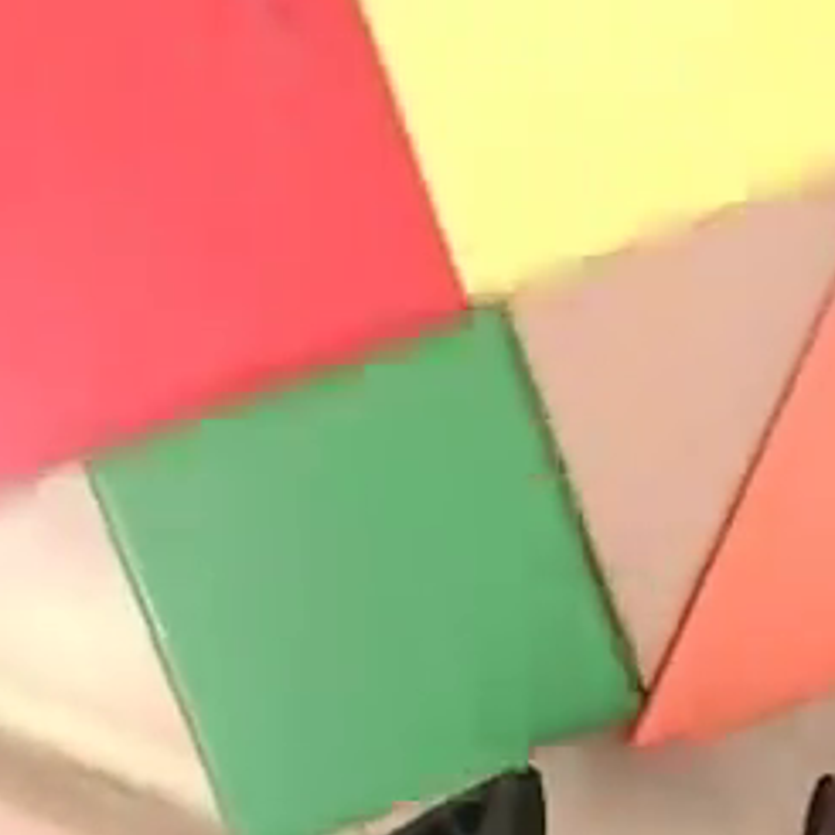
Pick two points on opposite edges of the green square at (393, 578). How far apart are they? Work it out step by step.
True size ≈ 3.8 cm
Edges: (167, 665), (574, 509)
Size in the image = sqrt((574 - 167)^2 + (665 - 509)^2) = 436 px
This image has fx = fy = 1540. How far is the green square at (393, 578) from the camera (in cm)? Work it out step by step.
Depth = focal length * true size / size in the image = 1540 * 3.8 / 436 = 13.4 cm
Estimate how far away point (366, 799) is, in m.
0.138
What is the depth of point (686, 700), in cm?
14.0
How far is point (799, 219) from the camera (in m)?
0.138
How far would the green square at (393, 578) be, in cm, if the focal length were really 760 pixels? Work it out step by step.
Depth = focal length * true size / size in the image = 760 * 3.8 / 436 = 6.6 cm
